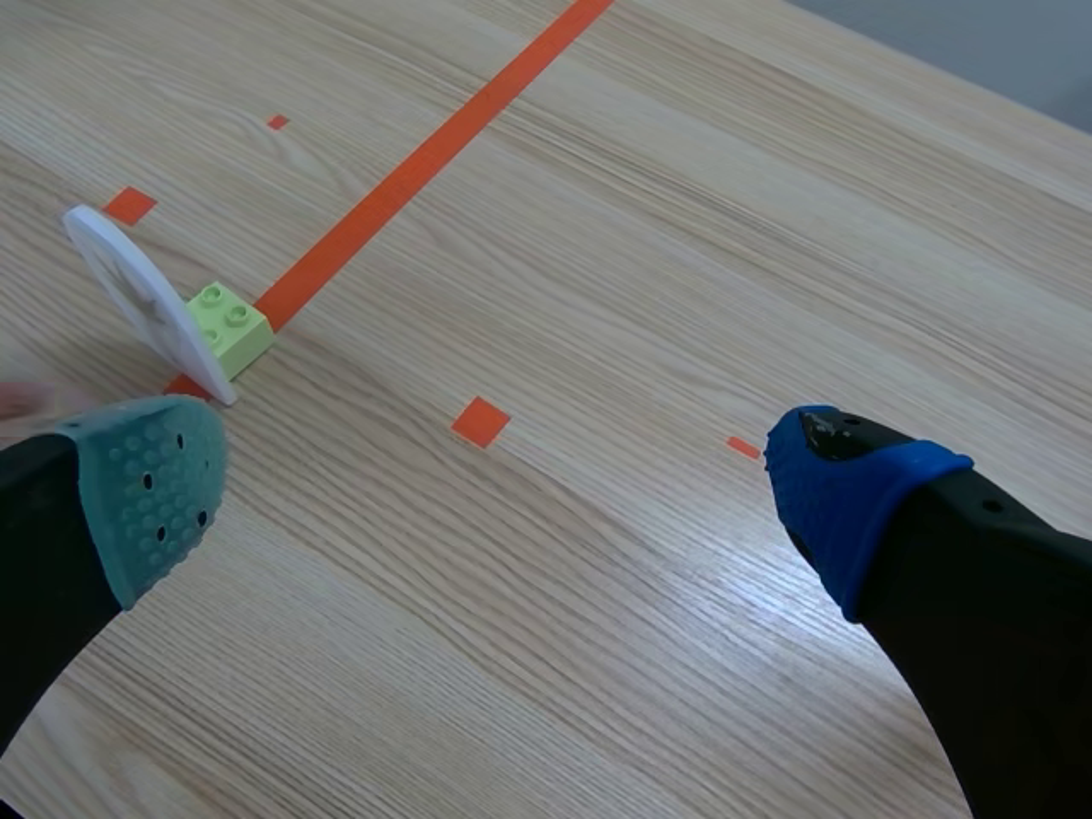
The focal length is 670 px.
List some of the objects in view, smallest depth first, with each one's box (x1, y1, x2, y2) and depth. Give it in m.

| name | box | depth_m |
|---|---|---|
| white round disc | [63, 205, 237, 404] | 0.249 |
| light green toy block | [188, 282, 275, 380] | 0.283 |

